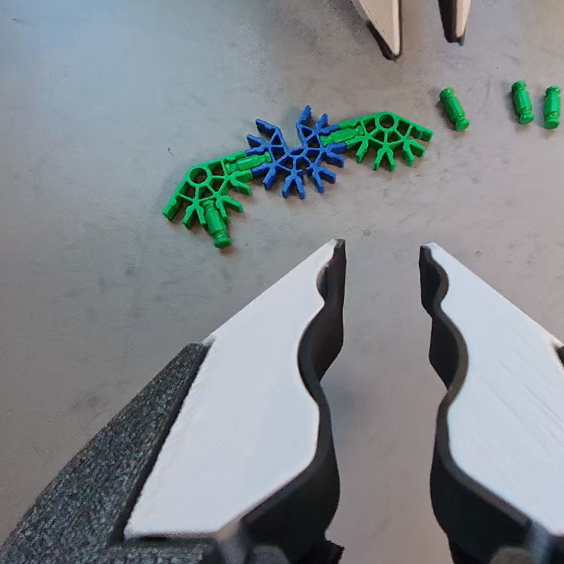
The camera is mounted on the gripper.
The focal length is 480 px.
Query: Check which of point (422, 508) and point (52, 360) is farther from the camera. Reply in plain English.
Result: Point (52, 360) sits farther back.
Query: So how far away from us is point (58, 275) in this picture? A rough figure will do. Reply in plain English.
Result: It's 8 inches away.
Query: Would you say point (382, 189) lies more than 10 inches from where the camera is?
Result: No
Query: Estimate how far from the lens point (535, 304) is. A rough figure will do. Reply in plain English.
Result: Maybe 7 inches.
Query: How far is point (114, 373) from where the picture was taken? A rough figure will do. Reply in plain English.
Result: The depth is 7 inches.
